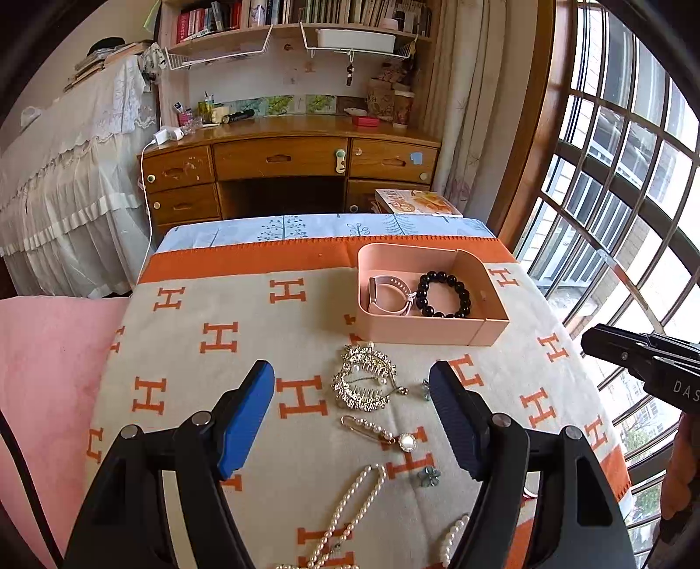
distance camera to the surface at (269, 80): 97.9 cm
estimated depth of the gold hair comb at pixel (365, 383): 26.1 cm
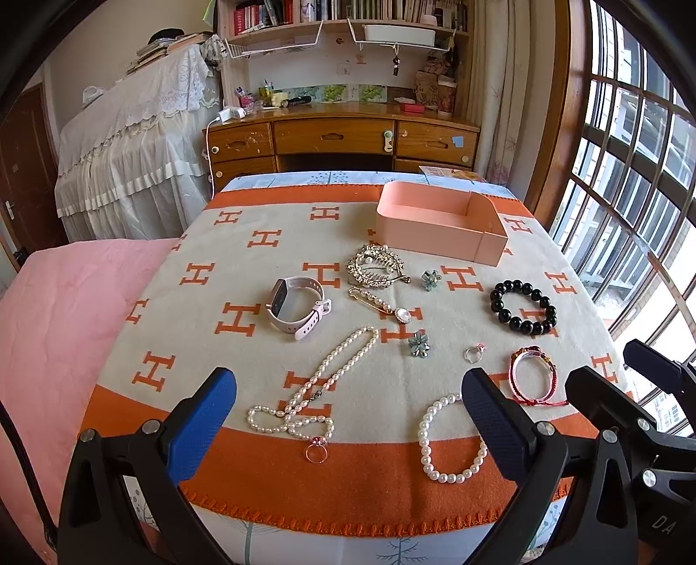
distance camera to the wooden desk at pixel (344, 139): 92.9 cm
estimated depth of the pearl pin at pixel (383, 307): 27.5 cm
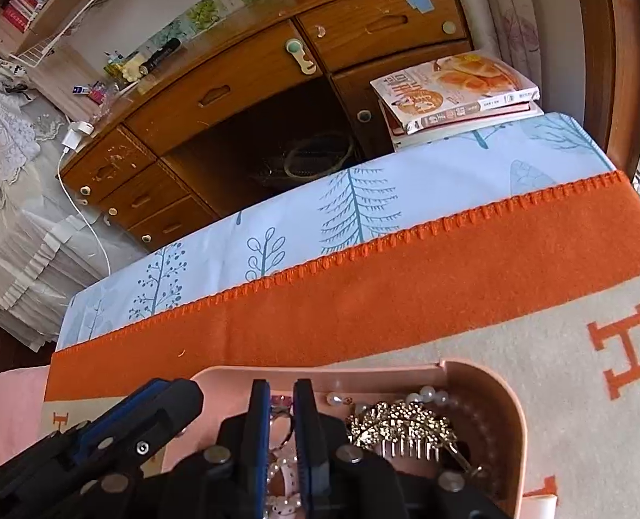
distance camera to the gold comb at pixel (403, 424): 13.1 cm
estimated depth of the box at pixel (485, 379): 11.0 cm
